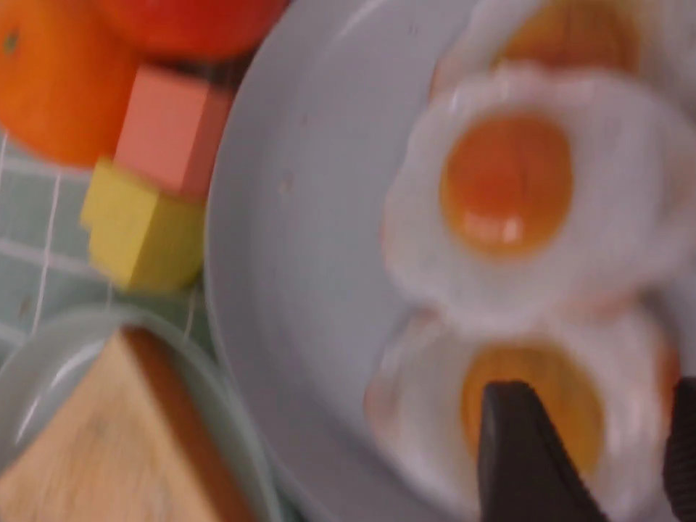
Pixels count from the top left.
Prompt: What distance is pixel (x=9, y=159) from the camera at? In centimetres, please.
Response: It's 35.1 cm away.

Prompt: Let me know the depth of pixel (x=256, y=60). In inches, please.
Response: Looks like 9.2 in.

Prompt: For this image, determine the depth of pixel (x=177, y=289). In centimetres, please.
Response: Somewhere near 26.4 cm.

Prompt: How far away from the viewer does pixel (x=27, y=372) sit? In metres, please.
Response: Close to 0.316 m.

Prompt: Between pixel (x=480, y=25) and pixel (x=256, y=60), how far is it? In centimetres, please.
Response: Best guess: 8.0 cm.

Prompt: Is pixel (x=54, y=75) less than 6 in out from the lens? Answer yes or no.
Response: no

